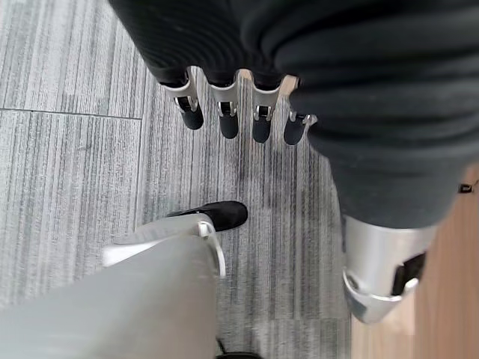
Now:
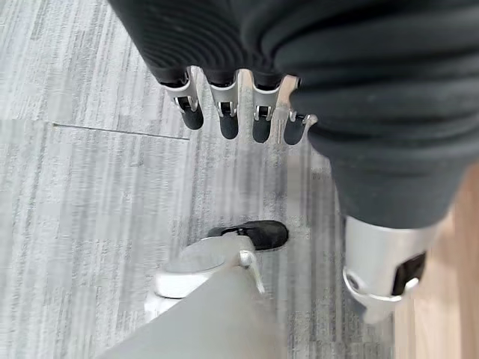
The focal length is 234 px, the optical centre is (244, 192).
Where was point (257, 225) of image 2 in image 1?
[217, 206]
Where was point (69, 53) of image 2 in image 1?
[7, 29]
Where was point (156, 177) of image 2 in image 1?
[107, 161]
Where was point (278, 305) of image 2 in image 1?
[238, 286]
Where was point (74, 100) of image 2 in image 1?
[14, 80]
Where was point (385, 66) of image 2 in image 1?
on the gripper
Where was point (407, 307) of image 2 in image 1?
hidden
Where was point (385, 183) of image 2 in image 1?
on the gripper
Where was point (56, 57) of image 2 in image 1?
out of view
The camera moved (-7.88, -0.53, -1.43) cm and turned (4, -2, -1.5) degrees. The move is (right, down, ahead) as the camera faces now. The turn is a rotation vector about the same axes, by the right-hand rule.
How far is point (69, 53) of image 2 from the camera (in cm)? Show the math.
Same point in image 1: (7, 29)
Lens distortion: too large to triangulate
Depth by eye: about 57.2 cm
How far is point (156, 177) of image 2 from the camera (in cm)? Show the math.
Same point in image 1: (107, 161)
Lens distortion: small
Corrected for the turn = (107, 161) rotated by (-4, 2, 1.5) degrees = (119, 175)
Shift in x = 119 - 156 = -37 px
Pixels from centre = 119 - 244 = -125 px
Depth = (focal length * move right - pixels from centre * move ahead) / shift = (234 * (-7.88) - (-125) * (-1.43)) / (-37) = (-1843.92 - 178.75) / (-37) = -2022.67 / (-37) = 54.7 cm
